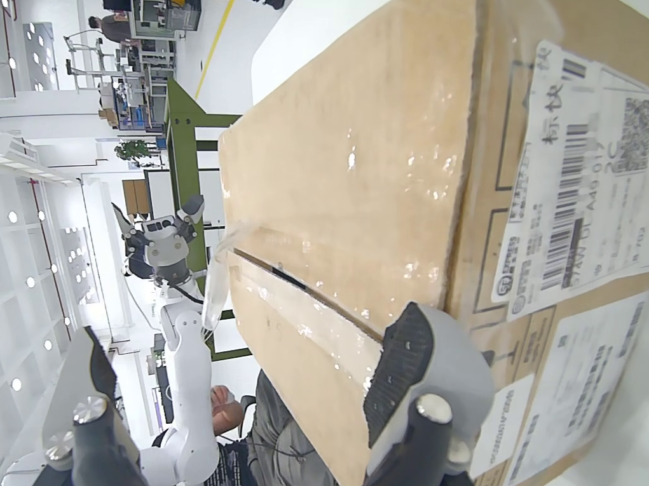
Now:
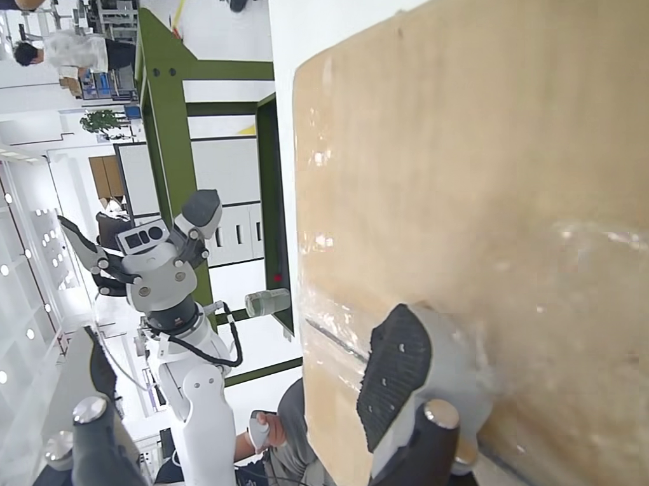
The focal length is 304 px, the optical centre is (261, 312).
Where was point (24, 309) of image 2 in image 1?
[45, 321]
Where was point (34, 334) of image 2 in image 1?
[51, 345]
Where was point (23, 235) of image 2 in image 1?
[51, 250]
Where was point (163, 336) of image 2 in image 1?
[164, 281]
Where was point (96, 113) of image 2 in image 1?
[130, 142]
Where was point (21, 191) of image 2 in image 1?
[54, 210]
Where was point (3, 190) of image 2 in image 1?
[37, 208]
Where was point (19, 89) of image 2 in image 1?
[61, 117]
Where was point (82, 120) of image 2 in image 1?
[116, 148]
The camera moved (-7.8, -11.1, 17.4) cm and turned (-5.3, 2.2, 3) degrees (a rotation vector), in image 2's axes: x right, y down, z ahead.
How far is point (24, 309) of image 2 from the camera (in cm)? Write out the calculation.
Match in image 1: (45, 321)
Lens distortion: small
Corrected for the turn = (45, 321) rotated by (5.3, -2.2, -3) degrees = (27, 305)
Parallax in y = 305 - 309 = -4 px, too small to triangulate
Depth ≈ 574.3 cm
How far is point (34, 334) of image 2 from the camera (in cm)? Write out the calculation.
Match in image 1: (51, 345)
Lens distortion: small
Corrected for the turn = (51, 345) rotated by (5.3, -2.2, -3) degrees = (36, 329)
Parallax in y = 329 - 334 = -5 px, too small to triangulate
Depth ≈ 588.9 cm
